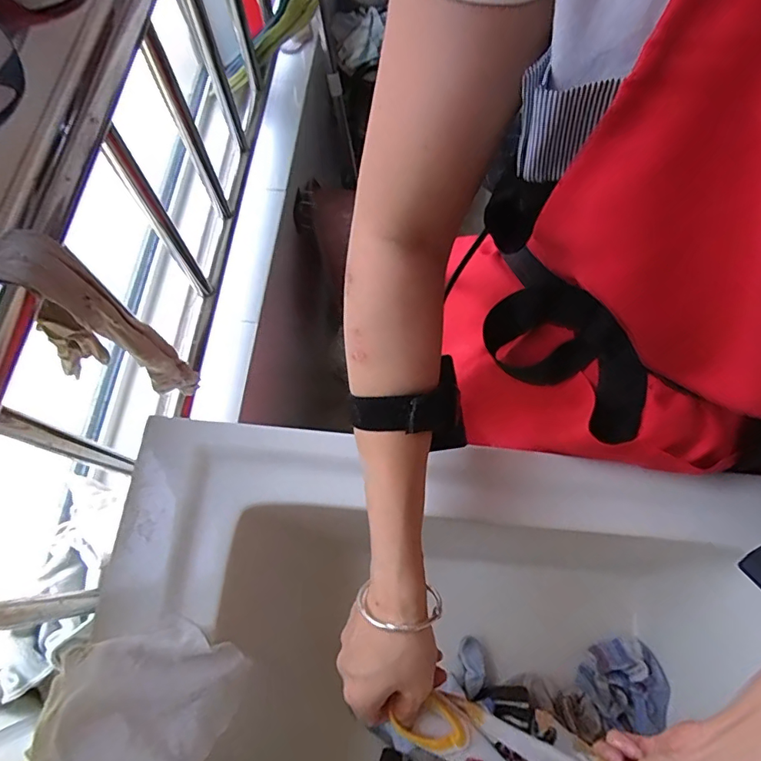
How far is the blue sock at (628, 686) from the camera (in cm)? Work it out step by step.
Endpoints: (622, 637), (622, 731)
Physical span ~ 9.5 cm
Span in pixels = 731 - 637 = 94 px
Focal length ~ 480 px
Distance from the camera = focal length * physical span / span in pixels = 480 * 9.5 / 94 = 48.5 cm
